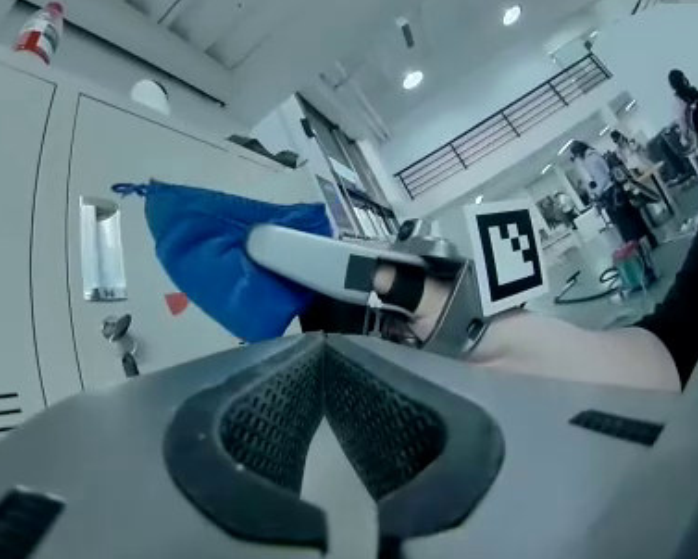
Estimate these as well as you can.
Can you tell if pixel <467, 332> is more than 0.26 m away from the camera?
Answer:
No
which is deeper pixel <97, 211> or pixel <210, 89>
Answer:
Pixel <210, 89>
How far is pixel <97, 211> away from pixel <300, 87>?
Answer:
Roughly 1.412 m
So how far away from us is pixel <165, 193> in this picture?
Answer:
Roughly 0.133 m
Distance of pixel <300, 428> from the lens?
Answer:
Roughly 0.103 m
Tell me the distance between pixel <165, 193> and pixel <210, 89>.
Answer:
Roughly 1.462 m
